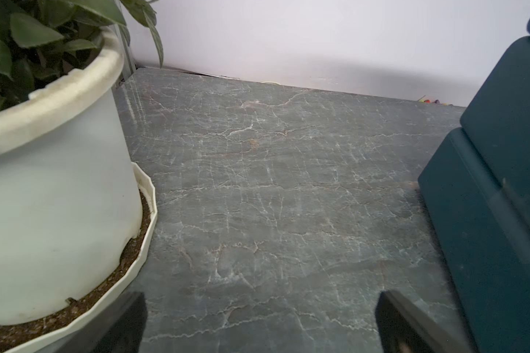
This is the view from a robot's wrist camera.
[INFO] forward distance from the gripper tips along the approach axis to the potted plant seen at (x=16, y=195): 31 mm
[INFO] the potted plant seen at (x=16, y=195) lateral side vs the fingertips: left
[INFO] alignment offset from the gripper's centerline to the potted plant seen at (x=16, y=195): 108 mm to the left, 26 mm up
